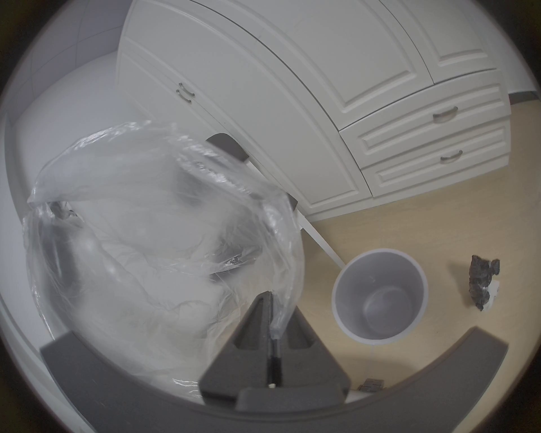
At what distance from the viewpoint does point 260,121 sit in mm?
553

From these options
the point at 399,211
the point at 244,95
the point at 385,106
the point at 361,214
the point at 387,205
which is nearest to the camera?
the point at 385,106

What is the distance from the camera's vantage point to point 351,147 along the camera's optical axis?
1.599ft

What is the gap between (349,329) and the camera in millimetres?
254

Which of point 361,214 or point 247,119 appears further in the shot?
point 361,214

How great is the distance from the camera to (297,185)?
0.759m

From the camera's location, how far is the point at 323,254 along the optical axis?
736 mm

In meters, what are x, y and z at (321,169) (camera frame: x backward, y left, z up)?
(-0.634, -0.234, 0.218)

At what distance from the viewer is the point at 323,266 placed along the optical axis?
2.252ft

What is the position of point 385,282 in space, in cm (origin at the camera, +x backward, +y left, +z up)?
(-38.4, -38.7, -22.0)

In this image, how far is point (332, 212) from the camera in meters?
0.825

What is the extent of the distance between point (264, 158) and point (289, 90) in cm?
34.2

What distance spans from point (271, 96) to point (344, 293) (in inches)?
27.70

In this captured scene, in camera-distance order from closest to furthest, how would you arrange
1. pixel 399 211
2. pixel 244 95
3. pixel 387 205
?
pixel 244 95, pixel 399 211, pixel 387 205

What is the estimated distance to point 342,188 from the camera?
663mm

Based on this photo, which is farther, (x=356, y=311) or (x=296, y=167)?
(x=296, y=167)

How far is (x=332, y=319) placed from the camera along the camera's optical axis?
48.0cm

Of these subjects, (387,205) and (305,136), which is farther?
(387,205)

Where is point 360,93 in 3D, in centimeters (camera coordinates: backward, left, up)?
(-33.9, -29.3, 40.0)

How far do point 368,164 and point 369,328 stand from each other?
609 mm

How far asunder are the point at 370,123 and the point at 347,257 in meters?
0.561

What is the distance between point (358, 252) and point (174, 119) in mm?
1212

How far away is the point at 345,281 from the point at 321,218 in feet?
1.923
